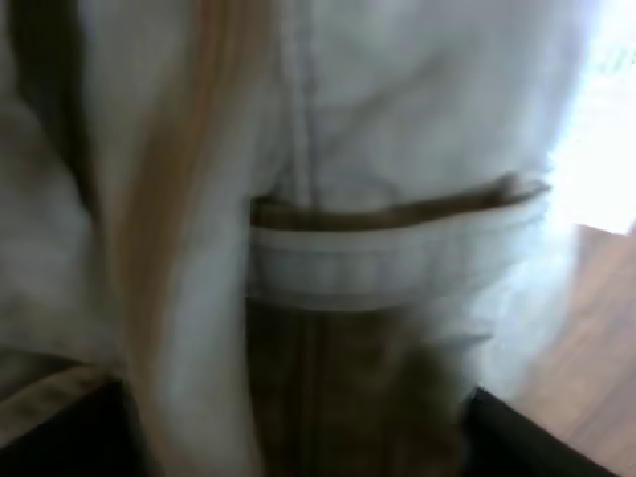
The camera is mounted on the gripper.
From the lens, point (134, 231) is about 8.6 centimetres away.
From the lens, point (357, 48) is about 8.0 centimetres away.
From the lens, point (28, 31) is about 7.6 centimetres away.
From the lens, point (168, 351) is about 8.0 centimetres away.
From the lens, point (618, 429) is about 11.5 centimetres away.
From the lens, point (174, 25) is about 7.4 centimetres away.
